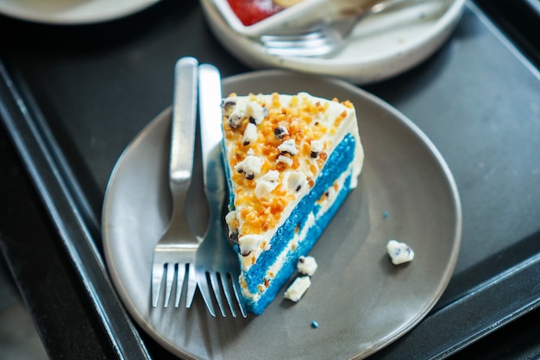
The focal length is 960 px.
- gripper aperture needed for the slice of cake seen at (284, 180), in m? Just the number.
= 0.068
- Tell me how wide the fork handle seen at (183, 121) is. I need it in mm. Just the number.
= 14
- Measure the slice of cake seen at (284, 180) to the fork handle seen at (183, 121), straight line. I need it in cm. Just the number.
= 9.0
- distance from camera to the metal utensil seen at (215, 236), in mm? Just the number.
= 547
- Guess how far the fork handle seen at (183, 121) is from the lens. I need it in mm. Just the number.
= 580
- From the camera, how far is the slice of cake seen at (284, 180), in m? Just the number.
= 0.523
